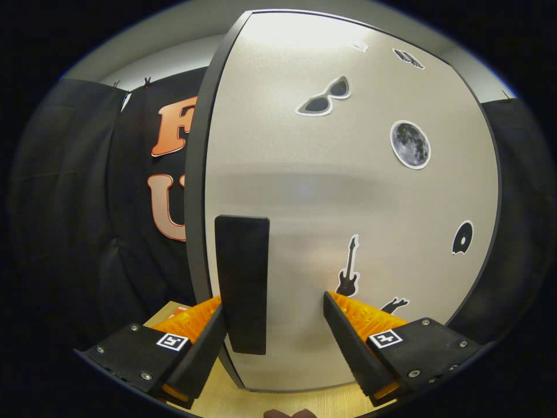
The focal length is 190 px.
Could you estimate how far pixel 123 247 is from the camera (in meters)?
0.635

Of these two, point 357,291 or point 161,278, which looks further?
point 161,278

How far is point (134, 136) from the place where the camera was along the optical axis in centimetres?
63.3

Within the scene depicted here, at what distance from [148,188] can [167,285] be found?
481 millimetres

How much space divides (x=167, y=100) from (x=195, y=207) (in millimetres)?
893

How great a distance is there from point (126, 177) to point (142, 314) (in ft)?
2.532

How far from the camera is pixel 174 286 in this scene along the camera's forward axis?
0.667 metres

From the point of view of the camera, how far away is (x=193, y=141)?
0.124 meters

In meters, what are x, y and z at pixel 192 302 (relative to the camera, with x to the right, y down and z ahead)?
(-0.370, 0.456, 0.666)

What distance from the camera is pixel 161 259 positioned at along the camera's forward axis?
0.661 metres

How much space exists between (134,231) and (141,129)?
53.7 centimetres

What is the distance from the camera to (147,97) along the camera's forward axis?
24.77 inches

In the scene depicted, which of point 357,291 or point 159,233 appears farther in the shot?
point 159,233

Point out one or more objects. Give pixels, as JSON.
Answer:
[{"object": "shoe cabinet door", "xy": [342, 197]}]

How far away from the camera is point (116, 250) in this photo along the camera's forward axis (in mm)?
612

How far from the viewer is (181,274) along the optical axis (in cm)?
65.9

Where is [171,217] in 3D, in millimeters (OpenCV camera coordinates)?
(-404, 35, 638)
